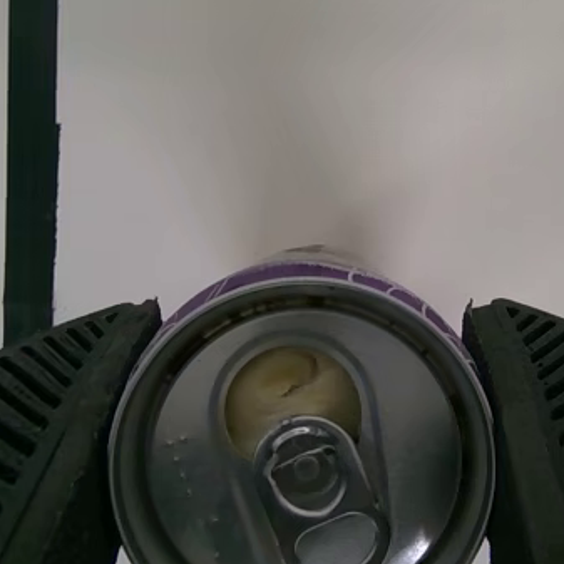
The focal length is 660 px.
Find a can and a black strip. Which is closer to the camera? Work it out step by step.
Can: at (303, 452), depth ≈ 9.2 cm
Black strip: at (29, 218), depth ≈ 25.4 cm
Comparison: 9.2 < 25.4
Closer: can
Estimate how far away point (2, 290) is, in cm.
25.4
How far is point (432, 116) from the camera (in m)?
0.267
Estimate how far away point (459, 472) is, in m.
0.095
